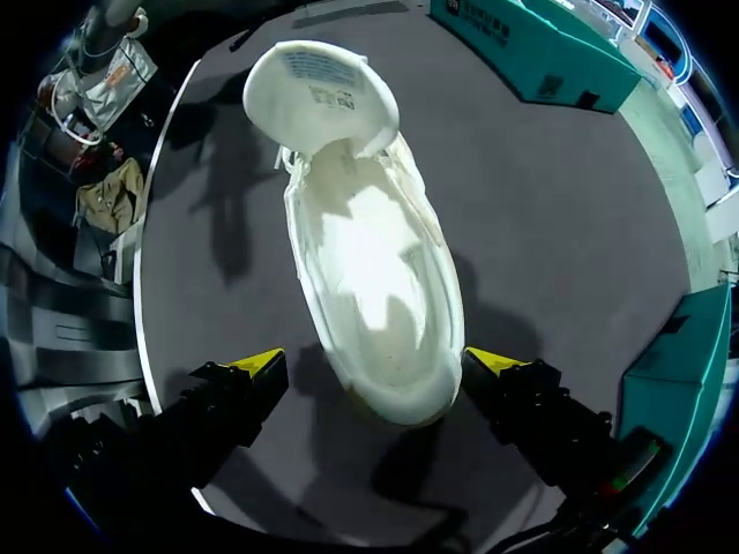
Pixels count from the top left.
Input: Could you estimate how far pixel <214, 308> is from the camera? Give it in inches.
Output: 8.7
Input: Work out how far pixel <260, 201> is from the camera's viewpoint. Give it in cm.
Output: 24.1
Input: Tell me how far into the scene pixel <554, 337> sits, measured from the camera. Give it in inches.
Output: 7.3
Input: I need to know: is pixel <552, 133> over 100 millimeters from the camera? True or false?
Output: True
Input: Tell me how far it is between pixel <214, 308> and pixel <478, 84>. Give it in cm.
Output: 44.8
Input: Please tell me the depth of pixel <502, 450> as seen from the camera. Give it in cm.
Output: 16.6
